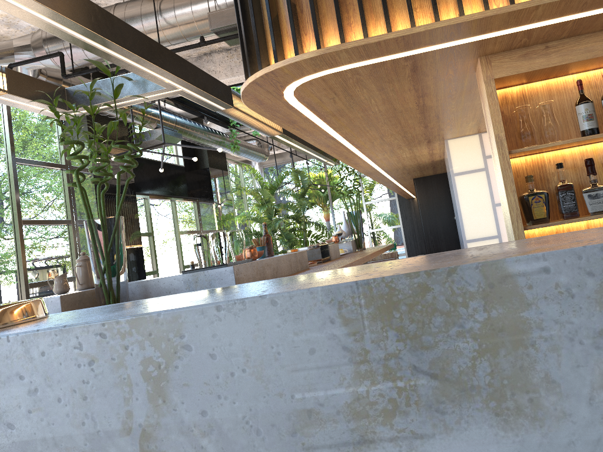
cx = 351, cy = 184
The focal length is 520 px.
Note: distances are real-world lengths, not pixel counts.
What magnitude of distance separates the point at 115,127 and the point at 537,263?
2.76 m

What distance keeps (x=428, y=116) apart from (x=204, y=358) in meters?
3.38

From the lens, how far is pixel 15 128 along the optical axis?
691 cm

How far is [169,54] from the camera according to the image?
295 cm

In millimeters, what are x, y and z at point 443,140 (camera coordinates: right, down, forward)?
(903, -429, 5114)

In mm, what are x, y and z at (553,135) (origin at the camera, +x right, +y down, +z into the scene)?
(985, -237, 2546)

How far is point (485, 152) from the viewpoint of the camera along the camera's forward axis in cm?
502

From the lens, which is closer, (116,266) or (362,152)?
(116,266)

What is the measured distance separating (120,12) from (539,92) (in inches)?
171

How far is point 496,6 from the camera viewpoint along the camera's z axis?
7.15 feet

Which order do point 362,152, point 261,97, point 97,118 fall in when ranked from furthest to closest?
point 97,118 > point 362,152 > point 261,97

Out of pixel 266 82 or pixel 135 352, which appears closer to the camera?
pixel 135 352

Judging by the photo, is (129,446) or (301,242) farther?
(301,242)

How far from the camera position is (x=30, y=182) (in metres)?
7.00

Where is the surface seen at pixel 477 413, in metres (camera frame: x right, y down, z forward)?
(0.14, 0.26, 0.59)

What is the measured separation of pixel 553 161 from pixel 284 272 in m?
1.98

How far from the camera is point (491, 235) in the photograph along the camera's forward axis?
4953 mm

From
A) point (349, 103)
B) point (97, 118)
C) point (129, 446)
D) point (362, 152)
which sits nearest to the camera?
point (129, 446)

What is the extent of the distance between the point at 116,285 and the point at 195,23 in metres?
3.26

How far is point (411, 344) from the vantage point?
2.00ft

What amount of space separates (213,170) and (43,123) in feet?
14.9

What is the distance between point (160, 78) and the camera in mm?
2967

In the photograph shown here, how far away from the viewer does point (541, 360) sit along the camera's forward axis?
0.58m
